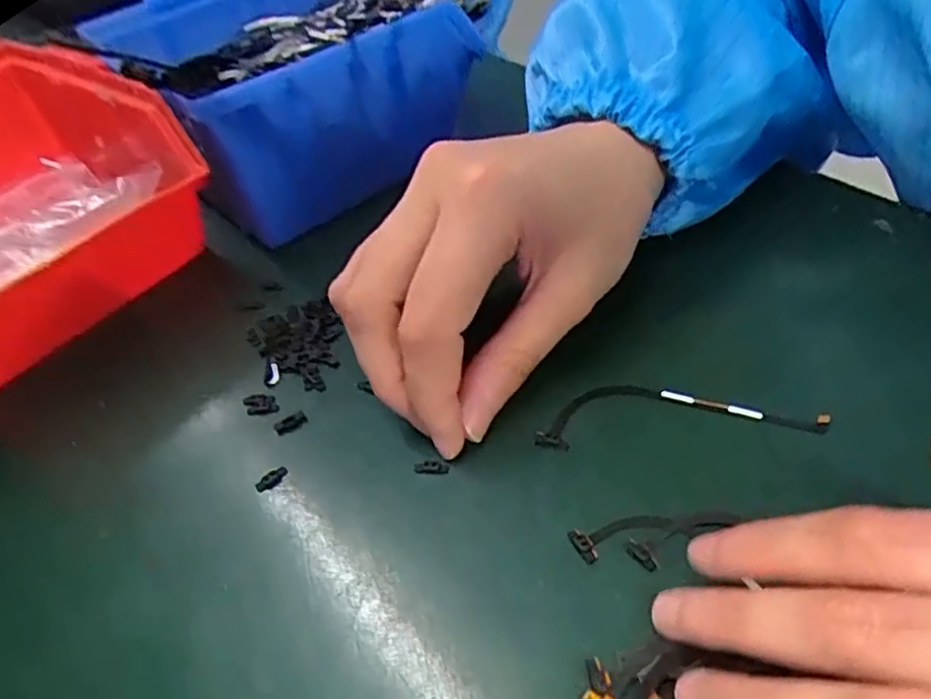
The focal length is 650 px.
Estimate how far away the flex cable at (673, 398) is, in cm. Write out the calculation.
Endpoints: (536, 434), (832, 415)
True span ≈ 9.4 cm
Apparent span = √((832 - 536)² + (434 - 415)²) = 297 px
Distance = focal length × true span / apparent span = 650 × 9.4 / 297 = 20.6 cm
